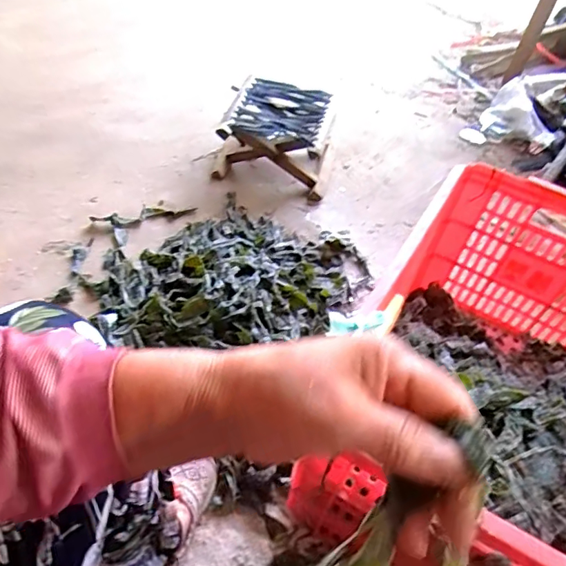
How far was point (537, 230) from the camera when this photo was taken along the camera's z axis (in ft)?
2.488

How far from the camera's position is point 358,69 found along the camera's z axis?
158.0cm

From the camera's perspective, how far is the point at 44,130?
124.5 cm

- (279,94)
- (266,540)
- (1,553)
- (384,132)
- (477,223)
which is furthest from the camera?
(384,132)

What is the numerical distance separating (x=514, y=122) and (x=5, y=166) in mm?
1315

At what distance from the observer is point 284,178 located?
113.7 centimetres

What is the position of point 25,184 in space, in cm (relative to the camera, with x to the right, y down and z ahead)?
(-56.4, -21.5, 107.2)

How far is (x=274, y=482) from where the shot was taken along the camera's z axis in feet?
2.159

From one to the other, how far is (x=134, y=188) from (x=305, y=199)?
1.258ft

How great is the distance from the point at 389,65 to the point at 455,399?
63.20 inches

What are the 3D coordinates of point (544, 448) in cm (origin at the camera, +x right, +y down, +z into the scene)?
(27.6, 17.4, 51.6)

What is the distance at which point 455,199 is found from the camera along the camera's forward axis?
2.561 feet

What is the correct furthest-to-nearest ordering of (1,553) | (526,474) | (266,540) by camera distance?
(266,540) > (526,474) > (1,553)

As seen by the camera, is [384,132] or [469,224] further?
[384,132]

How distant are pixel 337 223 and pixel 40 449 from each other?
0.909 meters

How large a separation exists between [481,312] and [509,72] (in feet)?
3.524

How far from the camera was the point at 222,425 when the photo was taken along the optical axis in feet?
0.695

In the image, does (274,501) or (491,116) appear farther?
(491,116)

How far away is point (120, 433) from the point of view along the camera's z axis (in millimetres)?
216

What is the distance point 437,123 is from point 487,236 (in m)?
0.764

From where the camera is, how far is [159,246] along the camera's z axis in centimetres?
94.5

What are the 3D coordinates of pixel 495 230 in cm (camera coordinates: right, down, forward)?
(34.6, -8.5, 79.6)

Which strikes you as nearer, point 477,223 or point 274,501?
point 274,501
